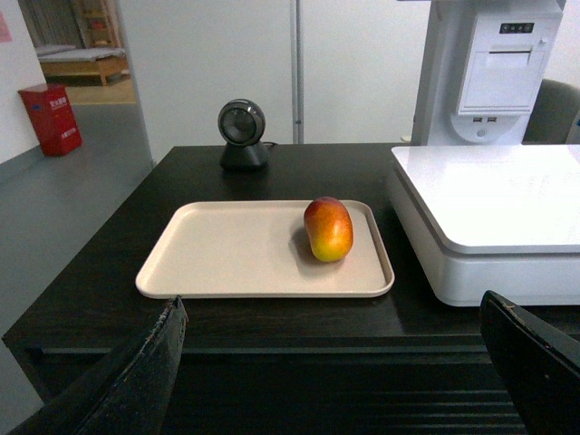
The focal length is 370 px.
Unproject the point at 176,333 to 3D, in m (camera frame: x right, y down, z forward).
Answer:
(-0.032, 0.028, 0.096)

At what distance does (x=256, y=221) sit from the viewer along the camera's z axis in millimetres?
557

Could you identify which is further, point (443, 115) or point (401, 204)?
point (443, 115)

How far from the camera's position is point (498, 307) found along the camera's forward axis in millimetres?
91

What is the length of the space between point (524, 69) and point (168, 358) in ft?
2.17

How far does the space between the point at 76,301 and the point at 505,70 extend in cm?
67.7

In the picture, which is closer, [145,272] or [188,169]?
[145,272]

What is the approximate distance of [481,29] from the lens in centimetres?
53.0

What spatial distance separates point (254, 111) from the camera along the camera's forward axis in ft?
2.30

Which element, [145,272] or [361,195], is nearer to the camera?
[145,272]

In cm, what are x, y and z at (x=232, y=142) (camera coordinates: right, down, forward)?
(-13.0, -16.5, 72.3)

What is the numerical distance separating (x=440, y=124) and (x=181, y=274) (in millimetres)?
497

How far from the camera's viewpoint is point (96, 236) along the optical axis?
539 millimetres

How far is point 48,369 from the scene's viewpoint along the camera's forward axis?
0.40 metres

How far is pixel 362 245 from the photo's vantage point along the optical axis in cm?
49.4

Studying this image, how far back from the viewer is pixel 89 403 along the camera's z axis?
0.210 ft

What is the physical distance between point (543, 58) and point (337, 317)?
0.51 m

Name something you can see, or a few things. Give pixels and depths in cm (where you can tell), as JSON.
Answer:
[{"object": "round barcode scanner", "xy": [243, 134], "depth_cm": 71.7}, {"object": "beige tray", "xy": [236, 258], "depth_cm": 47.8}, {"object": "white scale", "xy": [495, 195]}, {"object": "mango", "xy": [329, 229], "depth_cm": 44.3}]
